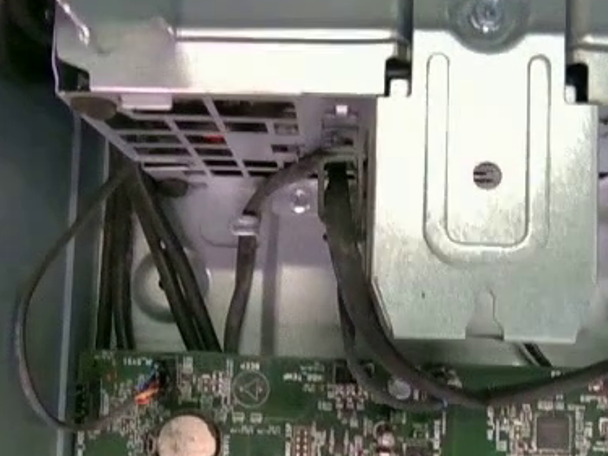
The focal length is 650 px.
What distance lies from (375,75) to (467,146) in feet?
0.09

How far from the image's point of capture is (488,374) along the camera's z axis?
0.21m

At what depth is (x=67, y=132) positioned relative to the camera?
8.47 inches

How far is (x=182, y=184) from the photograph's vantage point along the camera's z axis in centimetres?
23.7

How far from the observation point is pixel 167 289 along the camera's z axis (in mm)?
229

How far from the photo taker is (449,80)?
5.67 inches

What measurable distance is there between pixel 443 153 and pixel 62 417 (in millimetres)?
150

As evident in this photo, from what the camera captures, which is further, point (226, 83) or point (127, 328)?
point (127, 328)

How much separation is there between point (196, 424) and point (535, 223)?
0.13 meters

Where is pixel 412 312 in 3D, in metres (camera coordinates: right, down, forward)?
(0.023, 0.018, 0.137)

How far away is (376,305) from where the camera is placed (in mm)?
145

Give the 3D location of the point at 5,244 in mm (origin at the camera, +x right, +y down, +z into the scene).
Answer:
(-81, 4, 174)

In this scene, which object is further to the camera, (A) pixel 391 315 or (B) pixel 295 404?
(B) pixel 295 404

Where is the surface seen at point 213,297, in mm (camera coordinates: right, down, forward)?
(-33, 26, 236)

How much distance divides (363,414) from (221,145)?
10.0 cm

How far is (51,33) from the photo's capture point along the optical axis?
0.16 meters

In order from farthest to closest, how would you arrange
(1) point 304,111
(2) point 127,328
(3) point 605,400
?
(2) point 127,328, (3) point 605,400, (1) point 304,111

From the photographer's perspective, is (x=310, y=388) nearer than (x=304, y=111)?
No

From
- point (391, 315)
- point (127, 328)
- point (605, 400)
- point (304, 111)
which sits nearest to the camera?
point (391, 315)

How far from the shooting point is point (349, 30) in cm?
14.6

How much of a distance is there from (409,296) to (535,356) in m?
0.10

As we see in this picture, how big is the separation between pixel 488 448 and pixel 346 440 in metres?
0.05

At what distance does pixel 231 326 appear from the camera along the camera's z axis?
231 mm
